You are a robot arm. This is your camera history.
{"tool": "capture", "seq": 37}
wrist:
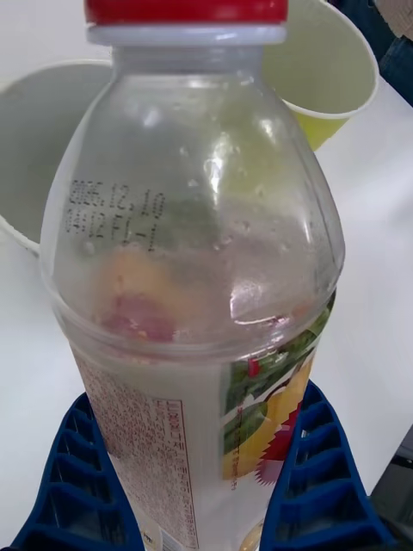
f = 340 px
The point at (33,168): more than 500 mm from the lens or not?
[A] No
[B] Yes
[A] No
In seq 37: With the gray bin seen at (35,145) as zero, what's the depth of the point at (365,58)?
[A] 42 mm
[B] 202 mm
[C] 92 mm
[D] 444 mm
[C] 92 mm
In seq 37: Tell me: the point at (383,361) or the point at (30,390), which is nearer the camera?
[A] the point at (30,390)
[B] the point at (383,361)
[A] the point at (30,390)
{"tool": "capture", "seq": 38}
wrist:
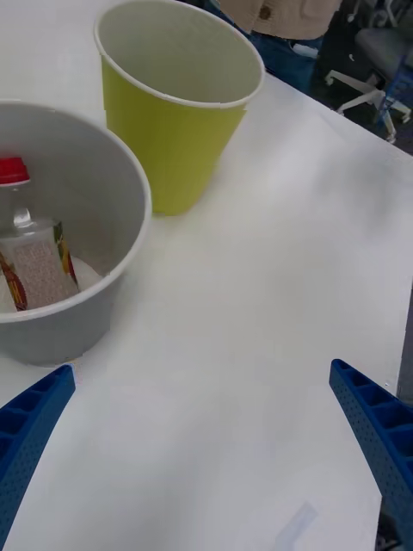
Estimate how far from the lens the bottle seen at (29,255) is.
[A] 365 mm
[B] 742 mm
[A] 365 mm
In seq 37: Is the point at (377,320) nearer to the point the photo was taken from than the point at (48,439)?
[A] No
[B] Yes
[A] No
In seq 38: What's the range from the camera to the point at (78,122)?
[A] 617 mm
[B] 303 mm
[B] 303 mm
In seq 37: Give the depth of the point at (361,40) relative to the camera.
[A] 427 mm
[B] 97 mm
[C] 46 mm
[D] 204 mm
[A] 427 mm
